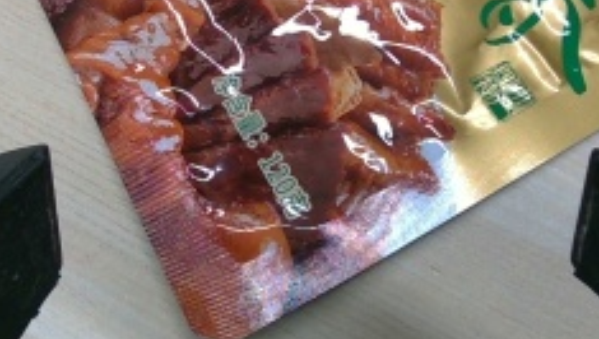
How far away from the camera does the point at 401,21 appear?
0.153 metres

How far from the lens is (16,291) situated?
78 mm

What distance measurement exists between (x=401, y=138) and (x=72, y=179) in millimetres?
89

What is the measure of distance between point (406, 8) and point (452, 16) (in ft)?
0.043

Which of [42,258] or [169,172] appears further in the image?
[169,172]

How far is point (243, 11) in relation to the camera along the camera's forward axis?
151 millimetres

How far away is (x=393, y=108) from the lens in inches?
5.80

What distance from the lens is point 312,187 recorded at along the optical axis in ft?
0.464

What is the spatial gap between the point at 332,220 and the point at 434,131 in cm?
3.6

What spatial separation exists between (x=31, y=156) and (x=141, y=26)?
8.1 cm

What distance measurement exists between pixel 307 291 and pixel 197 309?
2.6 centimetres

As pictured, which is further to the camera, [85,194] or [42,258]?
[85,194]

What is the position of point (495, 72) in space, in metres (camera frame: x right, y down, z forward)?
(0.053, -0.027, 0.152)

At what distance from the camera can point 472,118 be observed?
149 millimetres

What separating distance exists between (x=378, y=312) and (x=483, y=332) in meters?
0.025

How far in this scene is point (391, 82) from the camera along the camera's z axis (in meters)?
0.149

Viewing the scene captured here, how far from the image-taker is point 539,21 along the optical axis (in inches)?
6.15

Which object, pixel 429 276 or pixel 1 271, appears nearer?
pixel 1 271

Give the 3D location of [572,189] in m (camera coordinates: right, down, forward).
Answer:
(0.071, 0.005, 0.148)

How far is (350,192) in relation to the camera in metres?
0.142

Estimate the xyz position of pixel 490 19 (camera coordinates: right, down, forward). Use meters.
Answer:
(0.053, -0.042, 0.155)
